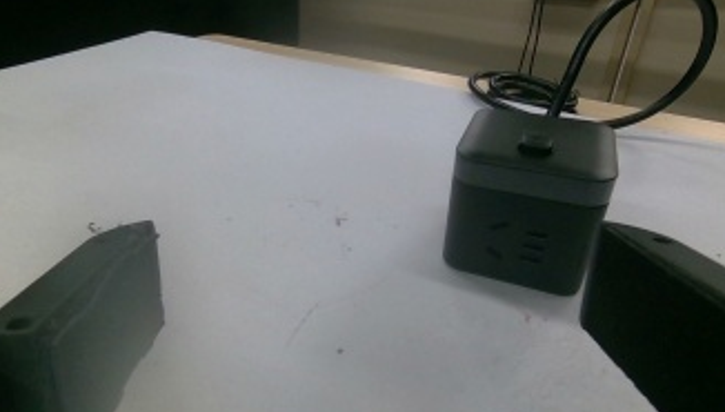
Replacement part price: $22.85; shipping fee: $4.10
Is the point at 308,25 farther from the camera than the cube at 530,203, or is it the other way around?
point at 308,25
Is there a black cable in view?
Yes, there is.
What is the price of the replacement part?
The replacement part costs $22.85.
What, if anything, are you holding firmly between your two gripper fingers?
I'm not holding anything between my fingers.
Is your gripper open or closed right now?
It's open.
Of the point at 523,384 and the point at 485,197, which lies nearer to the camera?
point at 523,384
